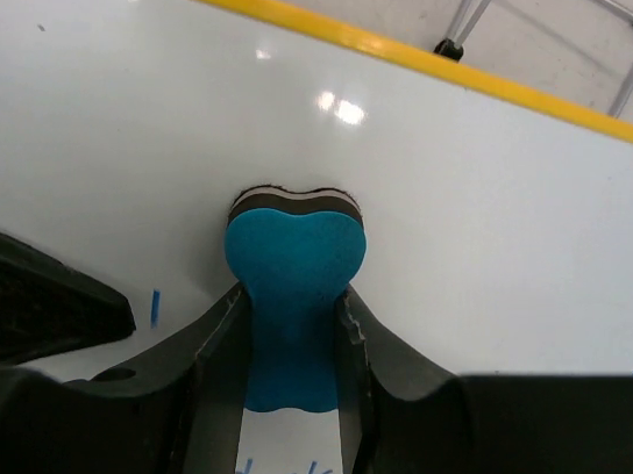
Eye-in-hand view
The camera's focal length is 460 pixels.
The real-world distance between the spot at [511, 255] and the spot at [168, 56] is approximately 5.1 inches.
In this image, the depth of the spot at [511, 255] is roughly 6.5 inches.
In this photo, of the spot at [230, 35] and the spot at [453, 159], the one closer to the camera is the spot at [230, 35].
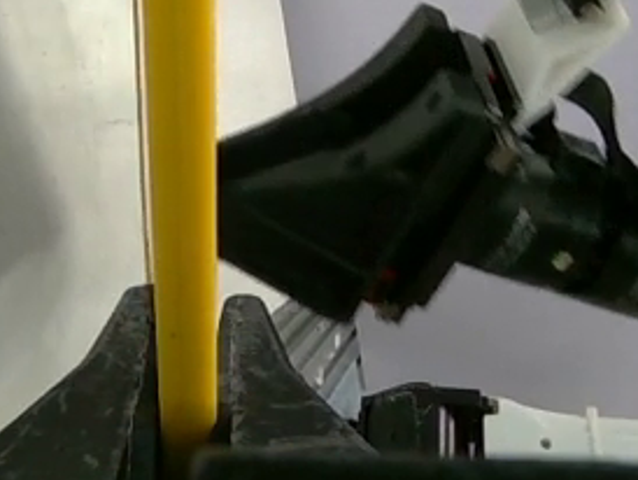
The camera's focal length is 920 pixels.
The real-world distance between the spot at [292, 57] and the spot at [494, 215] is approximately 21.7 inches.
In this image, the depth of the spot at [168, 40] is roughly 2.9 inches.
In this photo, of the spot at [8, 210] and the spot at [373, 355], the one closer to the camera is the spot at [8, 210].
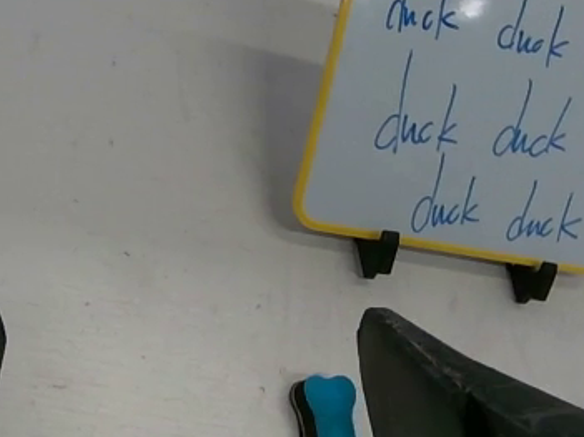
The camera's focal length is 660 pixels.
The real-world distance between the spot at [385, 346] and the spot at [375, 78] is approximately 13.5 inches.
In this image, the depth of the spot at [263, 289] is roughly 17.6 inches.
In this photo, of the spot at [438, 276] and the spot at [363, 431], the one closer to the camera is the spot at [363, 431].
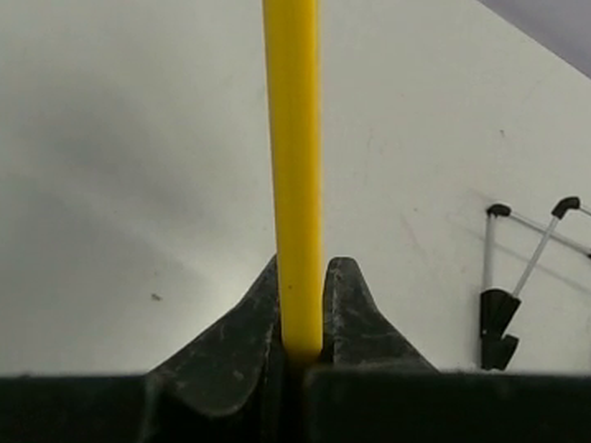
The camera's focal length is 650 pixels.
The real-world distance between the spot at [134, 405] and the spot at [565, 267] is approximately 26.0 inches.
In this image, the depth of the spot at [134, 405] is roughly 1.7 inches.
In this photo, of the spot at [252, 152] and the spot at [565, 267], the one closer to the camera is the spot at [252, 152].
